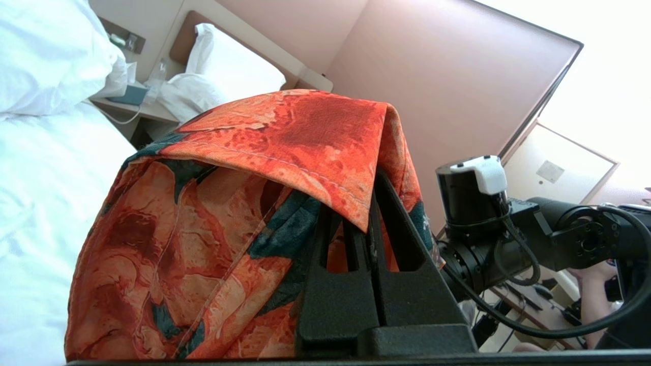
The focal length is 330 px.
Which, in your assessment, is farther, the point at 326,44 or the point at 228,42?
the point at 326,44

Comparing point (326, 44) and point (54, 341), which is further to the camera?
point (326, 44)

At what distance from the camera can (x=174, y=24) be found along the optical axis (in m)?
1.650

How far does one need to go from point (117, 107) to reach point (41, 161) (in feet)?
2.419

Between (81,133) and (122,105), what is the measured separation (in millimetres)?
569

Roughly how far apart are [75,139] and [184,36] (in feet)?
3.620

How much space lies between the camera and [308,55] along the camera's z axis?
2288 mm

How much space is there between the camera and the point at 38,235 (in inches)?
20.67

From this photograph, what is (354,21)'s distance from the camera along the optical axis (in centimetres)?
235.3

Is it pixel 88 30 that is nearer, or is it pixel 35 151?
pixel 35 151

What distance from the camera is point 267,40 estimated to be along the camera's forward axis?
2.006 m

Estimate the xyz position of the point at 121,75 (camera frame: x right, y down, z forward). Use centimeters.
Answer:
(-68.7, -37.7, 111.5)

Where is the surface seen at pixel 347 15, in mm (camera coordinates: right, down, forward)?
(161, -1185, 2279)

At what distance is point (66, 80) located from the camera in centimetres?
82.7

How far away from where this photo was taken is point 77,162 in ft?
2.474

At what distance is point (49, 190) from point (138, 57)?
1266mm

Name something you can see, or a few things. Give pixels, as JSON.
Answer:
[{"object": "cloth", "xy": [346, 162]}]

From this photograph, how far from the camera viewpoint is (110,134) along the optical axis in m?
0.971
